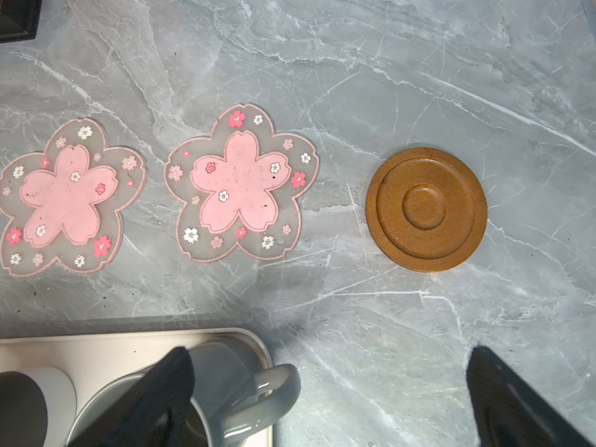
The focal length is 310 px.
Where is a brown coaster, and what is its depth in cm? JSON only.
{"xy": [426, 210], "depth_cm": 29.1}
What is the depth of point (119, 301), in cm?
29.0
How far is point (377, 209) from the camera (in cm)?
29.1
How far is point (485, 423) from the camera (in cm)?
8.5
